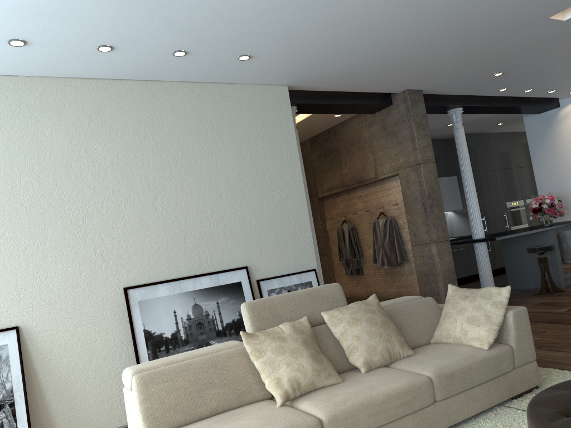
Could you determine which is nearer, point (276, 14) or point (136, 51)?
point (276, 14)

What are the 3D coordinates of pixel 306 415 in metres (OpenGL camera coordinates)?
(0.11, -1.05, -2.56)

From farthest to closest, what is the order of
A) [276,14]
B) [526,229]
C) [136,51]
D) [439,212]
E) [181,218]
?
1. [526,229]
2. [439,212]
3. [181,218]
4. [136,51]
5. [276,14]

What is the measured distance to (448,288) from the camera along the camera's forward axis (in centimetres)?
381

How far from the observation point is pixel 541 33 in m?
5.04

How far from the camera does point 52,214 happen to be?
405 cm

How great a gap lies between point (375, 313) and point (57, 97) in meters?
3.15

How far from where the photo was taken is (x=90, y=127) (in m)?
4.29

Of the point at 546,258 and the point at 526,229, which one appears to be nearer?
the point at 546,258

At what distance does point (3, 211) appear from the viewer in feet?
12.7

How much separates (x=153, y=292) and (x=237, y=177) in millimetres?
1386

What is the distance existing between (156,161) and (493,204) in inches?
315

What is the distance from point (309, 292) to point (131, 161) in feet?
6.88

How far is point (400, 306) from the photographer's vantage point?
147 inches

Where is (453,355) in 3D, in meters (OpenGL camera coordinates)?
(1.09, -0.92, -3.21)

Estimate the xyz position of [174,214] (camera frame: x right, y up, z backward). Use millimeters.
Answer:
(-1021, -8, -4559)

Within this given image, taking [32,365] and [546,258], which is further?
[546,258]

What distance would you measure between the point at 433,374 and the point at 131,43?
3197mm

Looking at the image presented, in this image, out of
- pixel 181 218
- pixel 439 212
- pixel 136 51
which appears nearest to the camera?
pixel 136 51

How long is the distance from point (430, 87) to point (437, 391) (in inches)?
176

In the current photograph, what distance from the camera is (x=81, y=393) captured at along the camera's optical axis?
3.97m

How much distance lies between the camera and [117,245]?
4.27m

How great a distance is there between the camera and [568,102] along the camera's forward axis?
838cm
